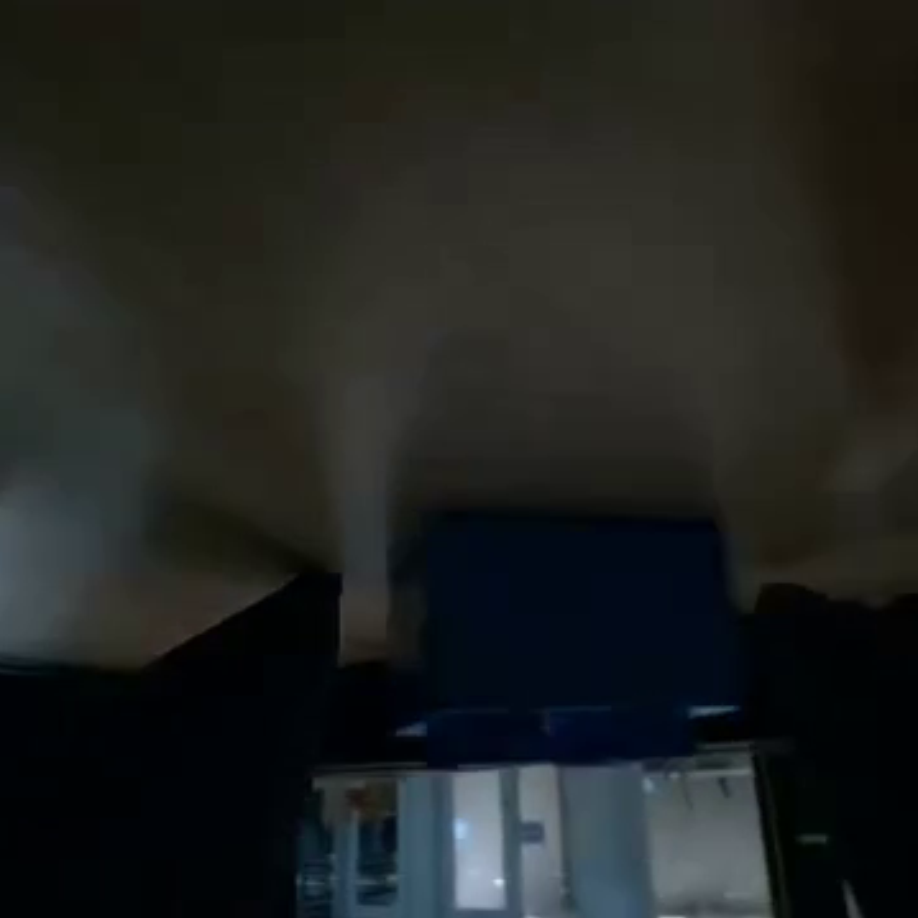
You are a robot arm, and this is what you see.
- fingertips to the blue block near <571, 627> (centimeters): 2
